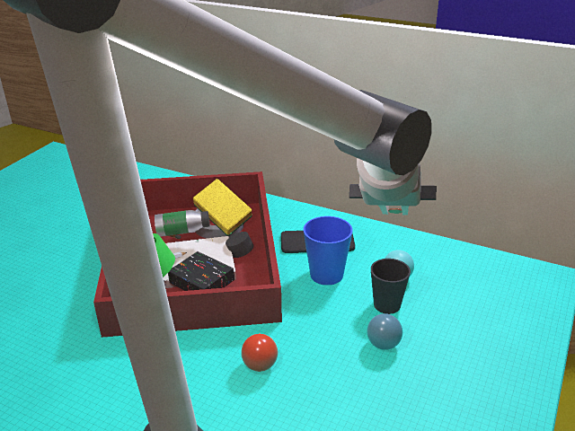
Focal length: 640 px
Operator: What's the depth of the cup at [385, 290] in this frame in m?
Robot: 1.062 metres
Operator: Depth estimate for the surface at [333, 283], please. In m, please.
Robot: 1.166 metres
Operator: Distance of the surface at [357, 221] relative to the box at [200, 273] in m?
Robot: 0.385 metres
Operator: Is the surface at [275, 304] or is the surface at [357, 221] the farther one from the camera?
Robot: the surface at [357, 221]
Operator: So which is further, the cap at [239, 244] or the surface at [207, 305]?
Robot: the cap at [239, 244]
